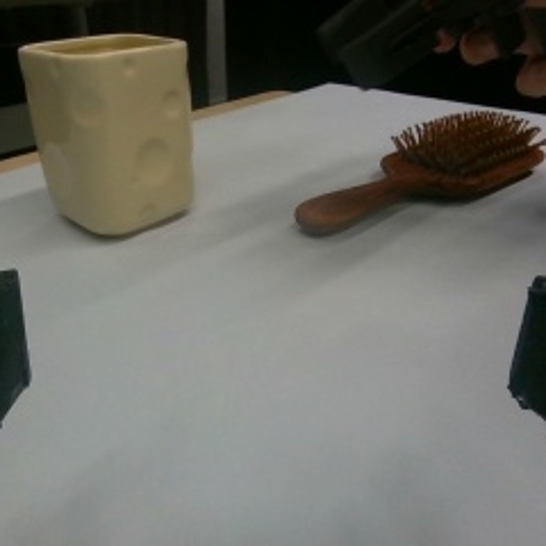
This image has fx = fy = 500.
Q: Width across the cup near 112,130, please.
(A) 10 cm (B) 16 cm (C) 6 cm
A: A
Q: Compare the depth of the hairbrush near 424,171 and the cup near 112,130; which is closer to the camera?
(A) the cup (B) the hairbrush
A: A
